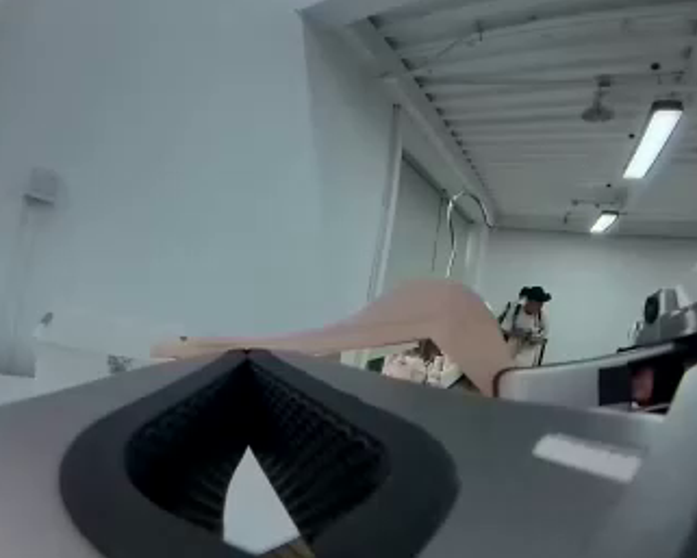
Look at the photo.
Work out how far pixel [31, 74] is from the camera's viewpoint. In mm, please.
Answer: It's 449 mm away.
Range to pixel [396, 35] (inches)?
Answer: That's 67.1 in.
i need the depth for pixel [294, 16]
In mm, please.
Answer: About 1188 mm from the camera.
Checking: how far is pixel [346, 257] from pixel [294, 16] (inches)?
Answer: About 50.3 in.
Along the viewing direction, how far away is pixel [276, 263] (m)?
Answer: That's 1.369 m.
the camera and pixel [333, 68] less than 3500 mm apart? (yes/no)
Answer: Yes.
